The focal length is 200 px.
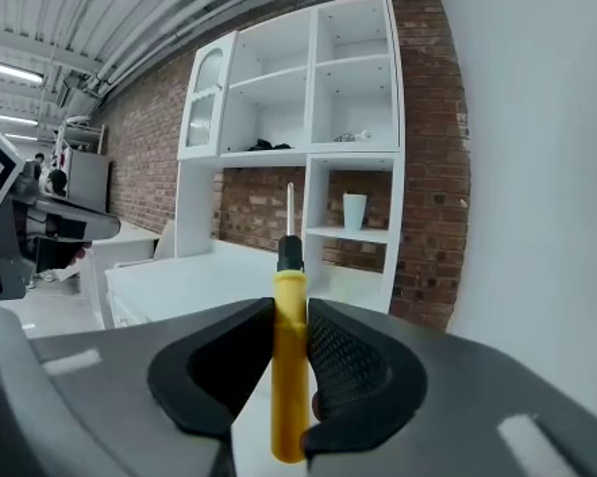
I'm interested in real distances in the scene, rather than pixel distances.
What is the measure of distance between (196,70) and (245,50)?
0.942 feet

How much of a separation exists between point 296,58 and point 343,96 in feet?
1.268

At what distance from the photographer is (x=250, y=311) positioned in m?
0.100

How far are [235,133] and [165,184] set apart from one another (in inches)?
40.34

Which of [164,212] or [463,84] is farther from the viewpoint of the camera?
[164,212]

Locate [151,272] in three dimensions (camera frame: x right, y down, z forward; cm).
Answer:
(-63.6, 16.7, 78.6)

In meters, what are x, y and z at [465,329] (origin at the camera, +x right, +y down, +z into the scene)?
(0.637, 0.374, 0.649)

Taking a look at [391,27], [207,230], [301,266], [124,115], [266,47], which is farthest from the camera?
[124,115]

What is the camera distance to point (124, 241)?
120.9 centimetres

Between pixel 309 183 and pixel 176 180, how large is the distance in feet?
4.178

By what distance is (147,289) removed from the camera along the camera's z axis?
25.24 inches

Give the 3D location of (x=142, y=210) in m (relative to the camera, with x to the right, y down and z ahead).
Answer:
(-1.508, -0.225, 1.670)

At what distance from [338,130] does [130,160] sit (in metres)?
2.272

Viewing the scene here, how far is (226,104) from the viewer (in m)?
0.748

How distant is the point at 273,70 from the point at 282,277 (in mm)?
1209

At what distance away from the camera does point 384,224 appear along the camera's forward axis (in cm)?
85.0

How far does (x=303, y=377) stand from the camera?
10.8 centimetres

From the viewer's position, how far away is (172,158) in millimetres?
1400

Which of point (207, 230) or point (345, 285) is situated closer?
point (345, 285)

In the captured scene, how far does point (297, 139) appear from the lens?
34.75 inches

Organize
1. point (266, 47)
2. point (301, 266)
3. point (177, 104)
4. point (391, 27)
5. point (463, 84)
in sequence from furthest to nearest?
point (177, 104) → point (266, 47) → point (463, 84) → point (391, 27) → point (301, 266)

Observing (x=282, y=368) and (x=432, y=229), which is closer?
(x=282, y=368)

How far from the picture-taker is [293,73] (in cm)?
61.2
